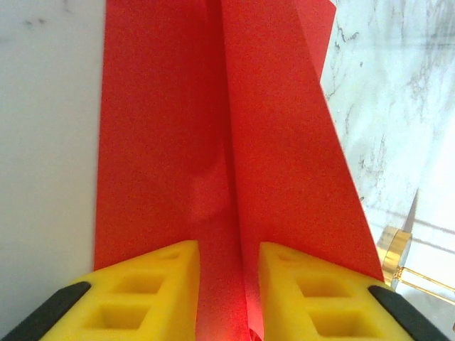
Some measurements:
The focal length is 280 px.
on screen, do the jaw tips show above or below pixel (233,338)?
In the 2D image, the jaw tips are above pixel (233,338).
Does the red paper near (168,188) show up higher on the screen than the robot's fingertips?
Yes.
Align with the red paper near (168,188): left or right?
Left, that's it.
